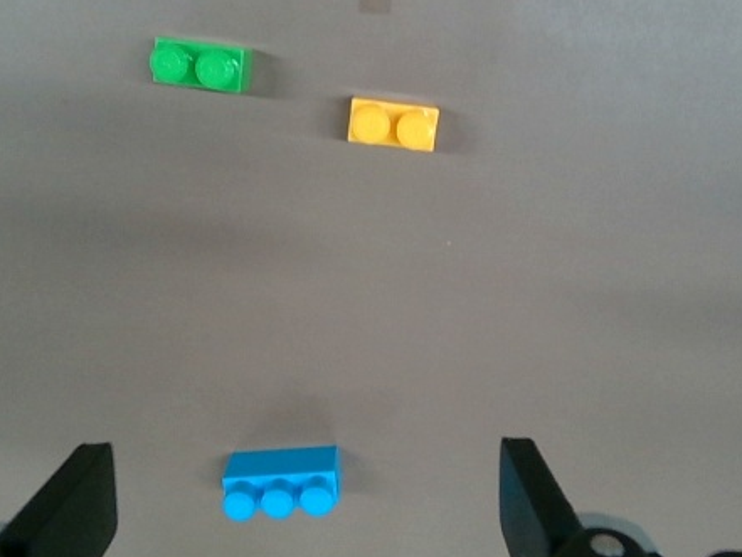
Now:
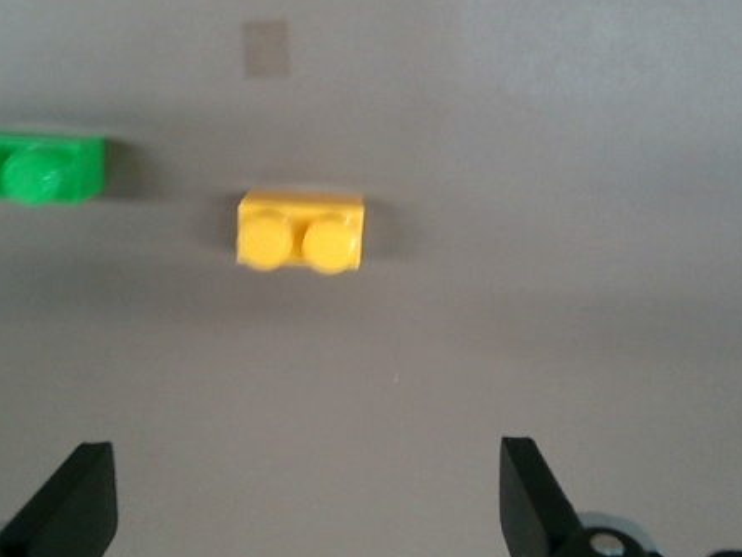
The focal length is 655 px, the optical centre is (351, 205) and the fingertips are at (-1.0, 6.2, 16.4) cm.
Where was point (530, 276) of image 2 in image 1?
[556, 173]
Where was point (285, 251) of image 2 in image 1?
[384, 132]
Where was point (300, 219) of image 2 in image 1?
[394, 111]
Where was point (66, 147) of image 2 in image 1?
[236, 51]
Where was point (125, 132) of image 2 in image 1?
[270, 46]
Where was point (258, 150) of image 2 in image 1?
[364, 65]
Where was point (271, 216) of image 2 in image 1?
[375, 107]
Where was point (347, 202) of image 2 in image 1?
[427, 105]
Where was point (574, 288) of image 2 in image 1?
[588, 185]
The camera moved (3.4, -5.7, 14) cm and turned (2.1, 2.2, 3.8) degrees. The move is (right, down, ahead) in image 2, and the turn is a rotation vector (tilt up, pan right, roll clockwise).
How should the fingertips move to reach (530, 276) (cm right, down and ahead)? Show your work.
Same point in image 1: (556, 173)
Lens distortion: small
Without the rotation = (556, 173) rotated by (-2.1, -2.2, -3.8) degrees = (527, 185)
Disparity in y = 185 − 276 = -91 px
Pixels from centre = 185 − 205 = -20 px
Depth = (focal length × move down − pixels from centre × move ahead) ÷ disparity = (655 × (-5.7) − (-20) × 14) ÷ (-91) = (-3733.5 − (-280)) ÷ (-91) = -3453.5 ÷ (-91) = 38.0 cm
Right of the camera = (x − centre x) × depth ÷ focal length = (530 − 351) × 38.0 ÷ 655 = 10.4 cm
Down from the camera = (y − centre y) × depth ÷ focal length = (276 − 205) × 38.0 ÷ 655 = 4.1 cm
Offset = (right, down, depth) − fingertips = (10.4, 4.1, 38.0) − (-1.0, 6.2, 16.4) = (11.4, -2.1, 21.6) cm
Between the fingers? no
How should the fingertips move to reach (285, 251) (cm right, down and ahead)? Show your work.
Same point in image 1: (384, 132)
Lens distortion: small
Without the rotation = (384, 132) rotated by (-2.1, -2.2, -3.8) degrees = (355, 155)
Disparity in y = 155 − 251 = -96 px
Pixels from centre = 155 − 205 = -50 px
Depth = (focal length × move down − pixels from centre × move ahead) ÷ disparity = (655 × (-5.7) − (-50) × 14) ÷ (-96) = (-3733.5 − (-700)) ÷ (-96) = -3033.5 ÷ (-96) = 31.6 cm
Right of the camera = (x − centre x) × depth ÷ focal length = (285 − 351) × 31.6 ÷ 655 = -3.2 cm
Down from the camera = (y − centre y) × depth ÷ focal length = (251 − 205) × 31.6 ÷ 655 = 2.2 cm
Offset = (right, down, depth) − fingertips = (-3.2, 2.2, 31.6) − (-1.0, 6.2, 16.4) = (-2.2, -4.0, 15.2) cm
Between the fingers? no
